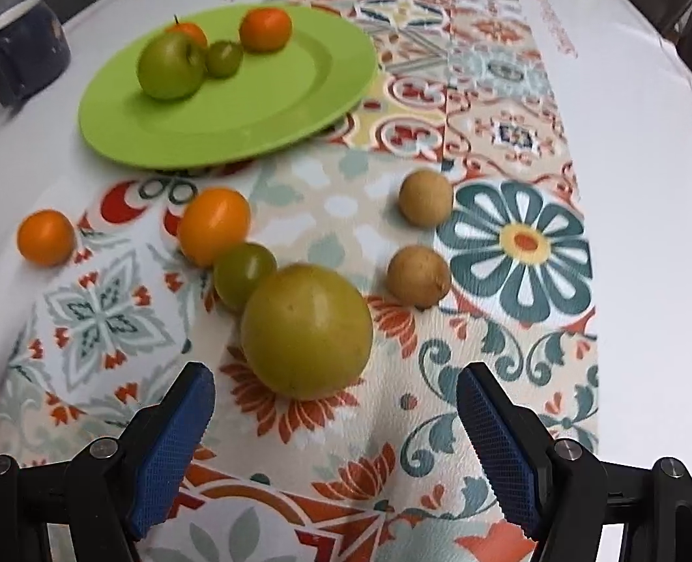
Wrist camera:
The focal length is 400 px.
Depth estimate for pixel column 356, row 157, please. 223 millimetres
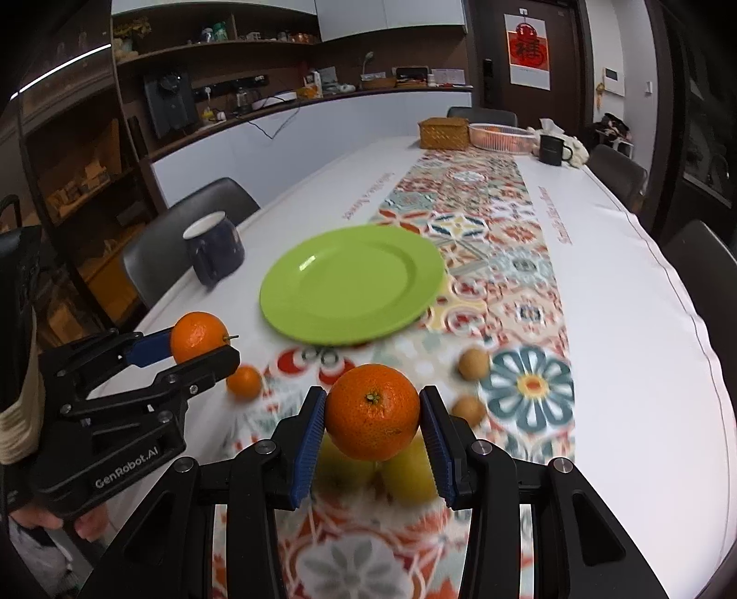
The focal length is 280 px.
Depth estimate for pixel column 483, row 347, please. 251 millimetres
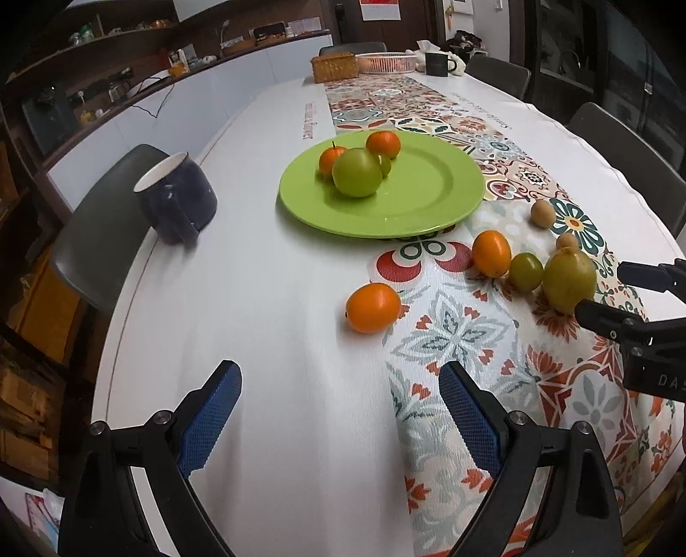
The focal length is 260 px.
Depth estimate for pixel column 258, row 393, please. 162 millimetres
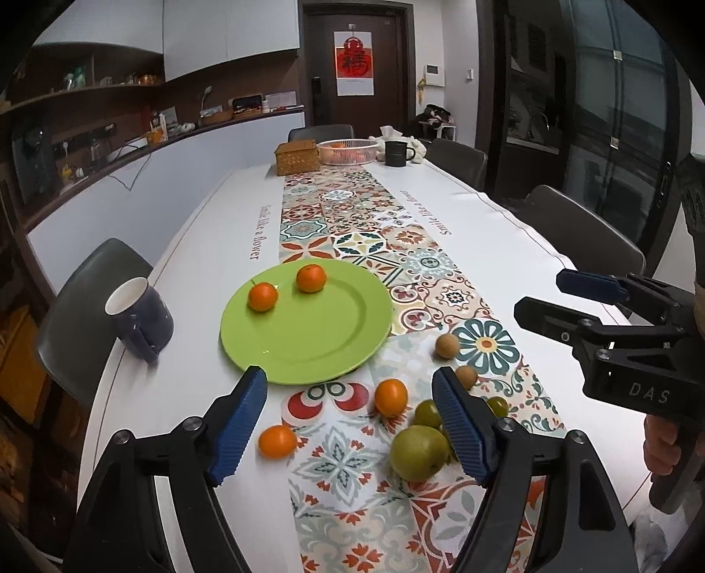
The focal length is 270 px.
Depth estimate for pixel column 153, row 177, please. 1078 millimetres
